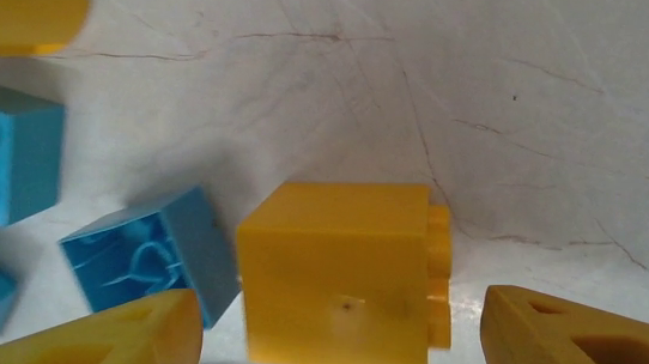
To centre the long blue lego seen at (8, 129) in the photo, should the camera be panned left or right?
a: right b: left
b
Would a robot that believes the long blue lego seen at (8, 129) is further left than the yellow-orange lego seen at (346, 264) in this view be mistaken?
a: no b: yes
a
